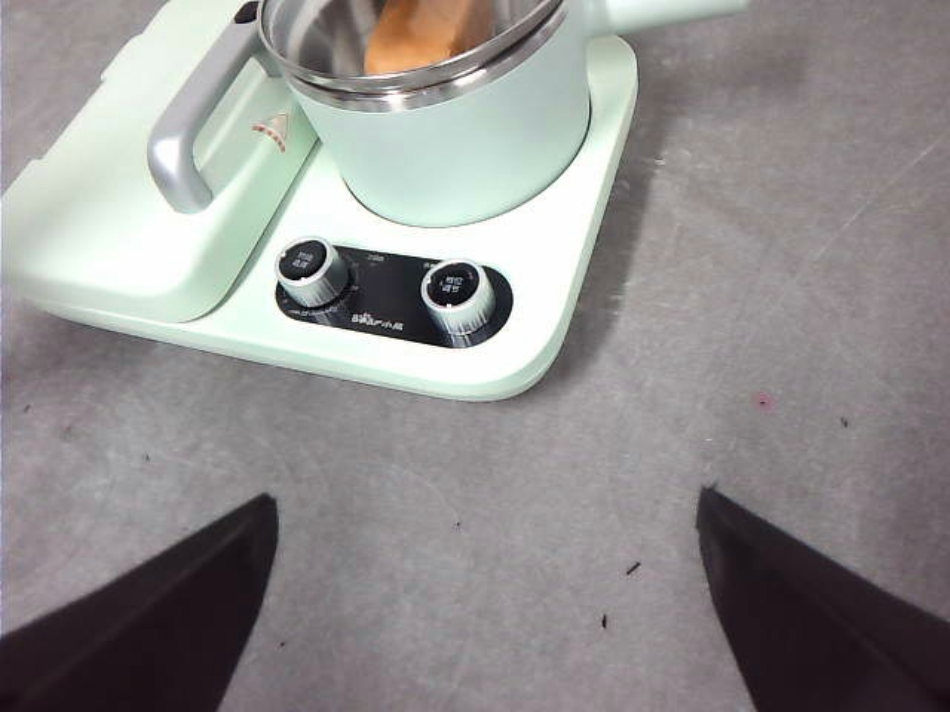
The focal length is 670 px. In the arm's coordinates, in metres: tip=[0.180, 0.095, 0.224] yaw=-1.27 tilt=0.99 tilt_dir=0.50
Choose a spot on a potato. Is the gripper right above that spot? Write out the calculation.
Potato: at (419, 33)
Where the gripper would land: (619, 684)
Offset right in the picture ≈ -0.052 m
Offset up in the picture ≈ 0.264 m
Picture right, in the arm's axes = (cos(yaw), sin(yaw)) = (cos(-1.27), sin(-1.27)) = (0.296, -0.955)
Picture up, in the arm's axes = (-sin(yaw), cos(yaw)) = (0.955, 0.296)
Move = offset right × picture right + offset up × picture up = -0.052 × (0.296, -0.955) + 0.264 × (0.955, 0.296) = (0.237, 0.128) m
Goal = tip + move = (0.180, 0.095) + (0.237, 0.128) = (0.417, 0.223) m
Distance to move = √(0.237² + 0.128²) = 0.269 m
Lined up (within 0.02 m)? 0.269 ≥ 0.02, so no
